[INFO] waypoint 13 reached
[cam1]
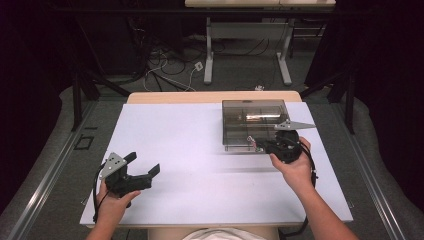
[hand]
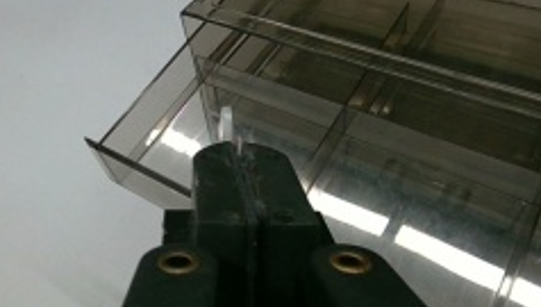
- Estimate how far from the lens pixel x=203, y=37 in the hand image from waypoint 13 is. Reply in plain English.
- The camera's distance to pixel x=203, y=37 in the hand image from waypoint 13 comes out to 21.4 cm.
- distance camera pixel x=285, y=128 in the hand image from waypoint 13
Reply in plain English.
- The distance between the lens and pixel x=285, y=128 in the hand image from waypoint 13 is 21.3 cm.
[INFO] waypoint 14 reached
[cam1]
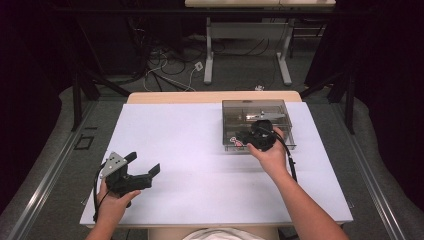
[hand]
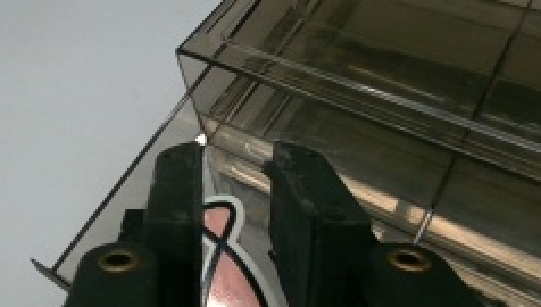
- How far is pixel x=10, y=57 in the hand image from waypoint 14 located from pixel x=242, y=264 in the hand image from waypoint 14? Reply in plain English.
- The straight-line distance between pixel x=10, y=57 in the hand image from waypoint 14 and pixel x=242, y=264 in the hand image from waypoint 14 is 25.5 cm.
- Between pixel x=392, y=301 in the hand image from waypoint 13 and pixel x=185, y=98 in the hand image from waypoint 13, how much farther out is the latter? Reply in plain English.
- The depth of pixel x=185, y=98 in the hand image from waypoint 13 exceeds that of pixel x=392, y=301 in the hand image from waypoint 13 by 15.1 cm.
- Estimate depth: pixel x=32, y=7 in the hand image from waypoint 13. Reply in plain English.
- The distance from the camera to pixel x=32, y=7 in the hand image from waypoint 13 is 40.9 cm.
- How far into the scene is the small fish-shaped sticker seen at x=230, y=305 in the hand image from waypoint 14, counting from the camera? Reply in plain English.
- The depth of the small fish-shaped sticker seen at x=230, y=305 in the hand image from waypoint 14 is 13.0 cm.
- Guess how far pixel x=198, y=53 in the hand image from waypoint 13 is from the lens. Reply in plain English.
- In camera coordinates, pixel x=198, y=53 in the hand image from waypoint 13 has a depth of 21.7 cm.
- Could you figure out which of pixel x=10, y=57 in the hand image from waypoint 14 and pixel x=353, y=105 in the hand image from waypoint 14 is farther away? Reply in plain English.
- As for pixel x=10, y=57 in the hand image from waypoint 14 and pixel x=353, y=105 in the hand image from waypoint 14, the farther away is pixel x=10, y=57 in the hand image from waypoint 14.
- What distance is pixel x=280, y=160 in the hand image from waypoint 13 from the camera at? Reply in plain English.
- The distance between the lens and pixel x=280, y=160 in the hand image from waypoint 13 is 10.7 cm.
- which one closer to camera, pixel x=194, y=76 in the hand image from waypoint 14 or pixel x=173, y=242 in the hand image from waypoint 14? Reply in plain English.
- Comparing pixel x=194, y=76 in the hand image from waypoint 14 and pixel x=173, y=242 in the hand image from waypoint 14, the smaller distance from the camera belongs to pixel x=173, y=242 in the hand image from waypoint 14.
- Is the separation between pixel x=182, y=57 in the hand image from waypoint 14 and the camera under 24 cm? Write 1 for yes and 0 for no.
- 1
